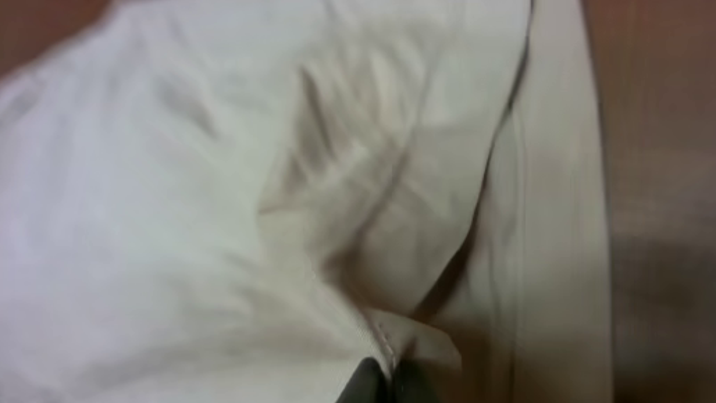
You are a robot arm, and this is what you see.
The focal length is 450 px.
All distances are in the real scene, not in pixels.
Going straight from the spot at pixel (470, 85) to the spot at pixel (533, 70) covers 25 mm.
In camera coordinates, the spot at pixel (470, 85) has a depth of 181 mm.
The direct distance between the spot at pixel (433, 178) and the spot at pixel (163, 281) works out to 158 mm.
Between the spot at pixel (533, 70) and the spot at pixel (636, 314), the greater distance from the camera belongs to the spot at pixel (533, 70).
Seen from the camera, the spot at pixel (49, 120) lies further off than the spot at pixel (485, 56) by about 155 mm.
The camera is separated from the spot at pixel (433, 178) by 183 mm.
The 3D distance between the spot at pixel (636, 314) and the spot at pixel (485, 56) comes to 111 mm.
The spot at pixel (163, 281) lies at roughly 247 mm from the camera.
